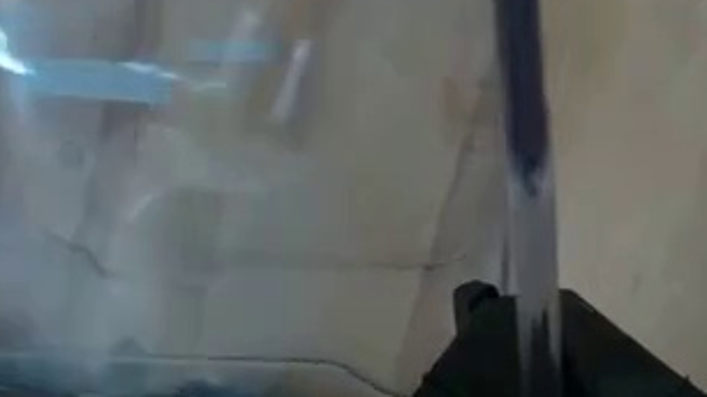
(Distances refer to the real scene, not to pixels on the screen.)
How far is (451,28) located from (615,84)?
69 millimetres

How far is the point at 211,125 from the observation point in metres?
0.328

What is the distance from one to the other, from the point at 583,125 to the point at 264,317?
0.527ft

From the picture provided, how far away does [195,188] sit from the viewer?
33.5 cm

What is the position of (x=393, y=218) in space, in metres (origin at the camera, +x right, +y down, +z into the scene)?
(0.018, 0.008, 0.317)

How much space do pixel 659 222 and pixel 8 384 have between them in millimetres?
302

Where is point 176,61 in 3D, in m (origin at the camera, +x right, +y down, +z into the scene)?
(-0.072, -0.057, 0.326)

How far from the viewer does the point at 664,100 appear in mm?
281

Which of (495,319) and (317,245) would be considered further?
(317,245)

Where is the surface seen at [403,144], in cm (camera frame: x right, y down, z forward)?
(2.1, -2.2, 31.1)

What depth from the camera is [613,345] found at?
82 millimetres

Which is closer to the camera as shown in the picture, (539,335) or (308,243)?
(539,335)

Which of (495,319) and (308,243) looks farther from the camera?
(308,243)

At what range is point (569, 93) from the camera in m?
0.290

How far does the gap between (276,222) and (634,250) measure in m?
0.151

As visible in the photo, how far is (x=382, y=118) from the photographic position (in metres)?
0.311

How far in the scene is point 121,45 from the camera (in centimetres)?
33.1

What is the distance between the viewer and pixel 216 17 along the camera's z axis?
31.9cm

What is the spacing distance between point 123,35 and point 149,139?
0.044m

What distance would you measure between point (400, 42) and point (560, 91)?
67mm

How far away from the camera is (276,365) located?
0.341m
